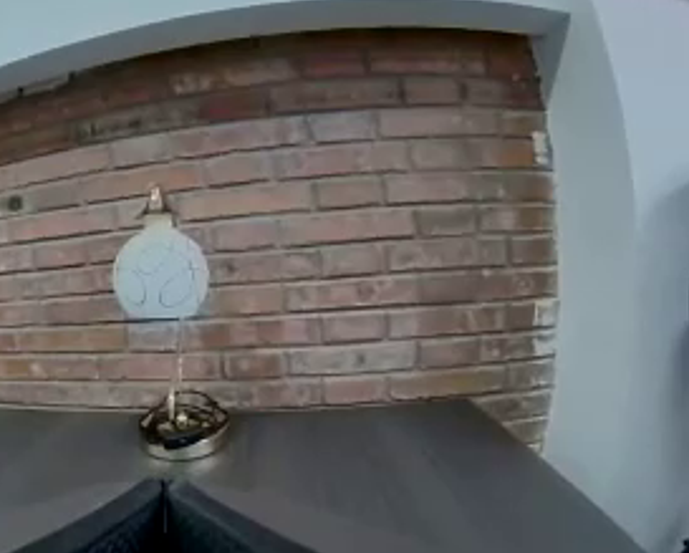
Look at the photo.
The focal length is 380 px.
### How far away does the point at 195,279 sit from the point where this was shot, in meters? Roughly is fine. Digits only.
0.45

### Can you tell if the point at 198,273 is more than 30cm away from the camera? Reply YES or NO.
YES

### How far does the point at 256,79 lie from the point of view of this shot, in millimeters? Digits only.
640

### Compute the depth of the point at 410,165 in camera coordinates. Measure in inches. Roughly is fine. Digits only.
28

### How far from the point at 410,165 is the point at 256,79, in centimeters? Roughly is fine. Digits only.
31

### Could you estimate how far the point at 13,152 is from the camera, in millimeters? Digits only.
540

